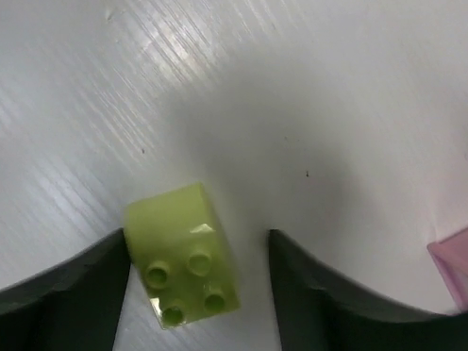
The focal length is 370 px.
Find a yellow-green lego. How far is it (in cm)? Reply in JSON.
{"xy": [178, 246], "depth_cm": 12.7}
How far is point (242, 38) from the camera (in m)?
0.132
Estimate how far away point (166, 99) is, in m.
0.137
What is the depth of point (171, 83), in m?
0.136
